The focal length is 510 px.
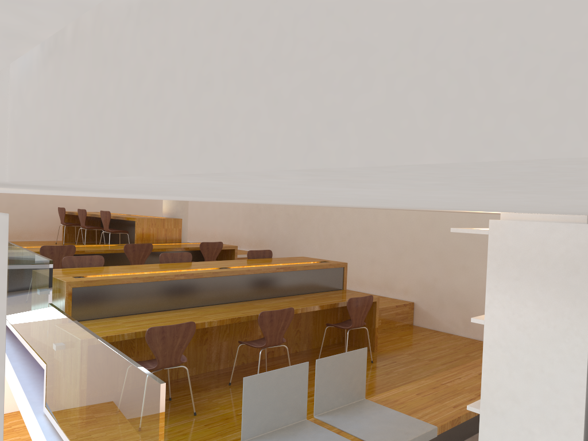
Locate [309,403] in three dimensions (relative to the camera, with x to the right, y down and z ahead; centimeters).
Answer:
(12, 144, 402)

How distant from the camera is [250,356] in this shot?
197 inches

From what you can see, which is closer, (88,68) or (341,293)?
(88,68)

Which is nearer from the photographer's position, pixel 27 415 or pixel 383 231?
pixel 27 415

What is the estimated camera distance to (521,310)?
1754 mm

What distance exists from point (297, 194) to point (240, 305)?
4.36 m

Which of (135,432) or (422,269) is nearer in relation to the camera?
(135,432)

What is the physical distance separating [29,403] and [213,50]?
4.47 metres

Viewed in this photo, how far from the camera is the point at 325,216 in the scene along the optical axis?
8.19 m

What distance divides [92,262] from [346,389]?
9.50 feet

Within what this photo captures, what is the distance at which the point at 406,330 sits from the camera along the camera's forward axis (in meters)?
6.62

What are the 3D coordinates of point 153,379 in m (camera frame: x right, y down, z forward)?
(-0.62, 0.70, 2.23)

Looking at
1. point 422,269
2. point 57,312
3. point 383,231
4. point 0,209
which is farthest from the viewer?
point 0,209

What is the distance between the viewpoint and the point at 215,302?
15.6ft

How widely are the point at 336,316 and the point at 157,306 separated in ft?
7.35

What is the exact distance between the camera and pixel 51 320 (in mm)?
3645

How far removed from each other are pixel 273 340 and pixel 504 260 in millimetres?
2732

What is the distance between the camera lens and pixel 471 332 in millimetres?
6326

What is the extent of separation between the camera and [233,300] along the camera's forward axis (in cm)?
489

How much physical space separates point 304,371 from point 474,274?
409 cm

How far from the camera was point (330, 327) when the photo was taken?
5.77 m

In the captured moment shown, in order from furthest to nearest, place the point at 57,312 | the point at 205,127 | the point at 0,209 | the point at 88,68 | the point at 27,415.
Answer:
the point at 0,209 > the point at 27,415 > the point at 57,312 > the point at 88,68 > the point at 205,127

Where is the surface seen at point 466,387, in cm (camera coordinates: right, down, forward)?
(120, 116, 353)
